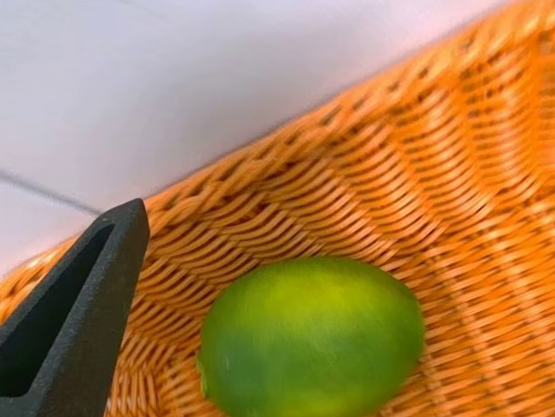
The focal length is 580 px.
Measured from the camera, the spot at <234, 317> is 21 cm away.
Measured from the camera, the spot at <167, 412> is 28 cm away.
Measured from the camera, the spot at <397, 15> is 18 cm away.
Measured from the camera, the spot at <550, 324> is 23 cm away.
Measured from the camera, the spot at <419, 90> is 20 cm away.
